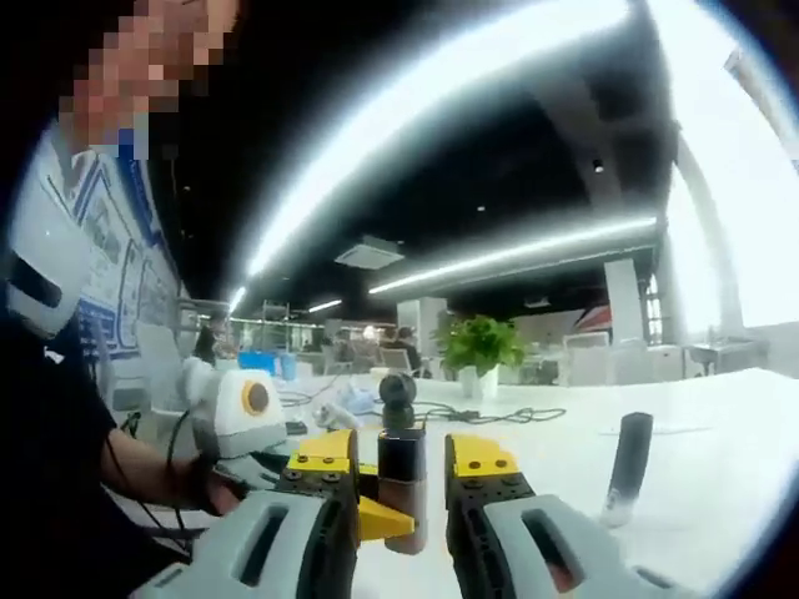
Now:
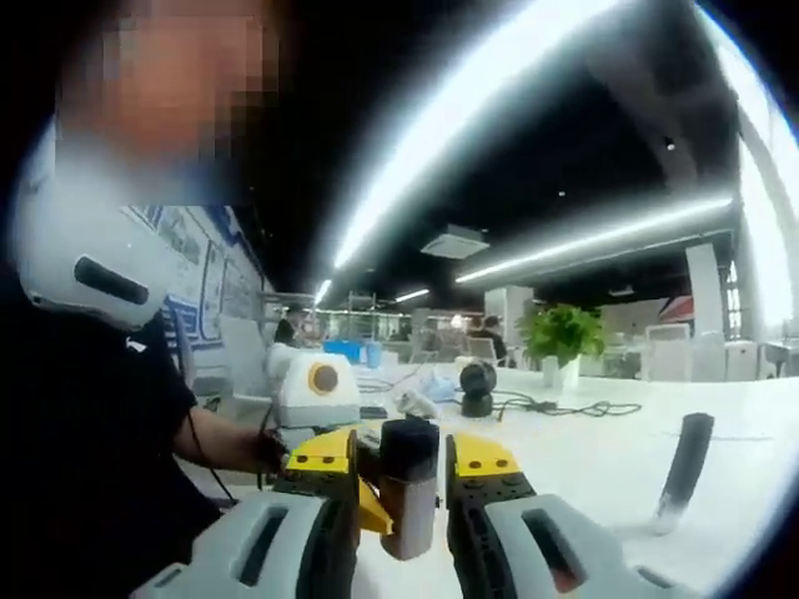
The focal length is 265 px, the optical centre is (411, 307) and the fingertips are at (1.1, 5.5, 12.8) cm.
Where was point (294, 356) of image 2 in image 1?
[222, 372]
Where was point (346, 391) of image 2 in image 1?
[274, 408]
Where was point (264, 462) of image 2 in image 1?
[181, 496]
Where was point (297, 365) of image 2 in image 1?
[229, 382]
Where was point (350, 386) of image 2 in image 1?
[276, 402]
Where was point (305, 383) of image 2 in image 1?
[239, 403]
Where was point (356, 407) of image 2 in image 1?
[282, 423]
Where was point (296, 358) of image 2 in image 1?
[226, 375]
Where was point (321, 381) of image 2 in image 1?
[254, 400]
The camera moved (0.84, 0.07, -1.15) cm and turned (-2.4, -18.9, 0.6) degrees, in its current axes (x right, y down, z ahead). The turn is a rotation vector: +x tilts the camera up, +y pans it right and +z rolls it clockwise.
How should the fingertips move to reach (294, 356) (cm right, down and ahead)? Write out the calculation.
Same point in image 1: (222, 372)
Lens distortion: too large to triangulate
Depth by eye ~ 20.3 cm
Right of the camera ~ -9.8 cm
Down from the camera ~ 4.0 cm
From the fingertips = (right, down, depth) - fingertips = (-9.8, 4.0, 20.3) - (1.1, 5.5, 12.8) = (-10.9, -1.5, 7.5) cm
If I closed now, would that point be between the fingertips? no
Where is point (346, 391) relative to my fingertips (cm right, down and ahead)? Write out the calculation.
Same point in image 1: (274, 408)
Lens distortion: too large to triangulate
Depth by eye ~ 22.0 cm
Right of the camera ~ -5.7 cm
Down from the camera ~ 7.4 cm
From the fingertips = (right, down, depth) - fingertips = (-5.7, 7.4, 22.0) - (1.1, 5.5, 12.8) = (-6.8, 1.9, 9.2) cm
If I closed now, would that point be between the fingertips? no
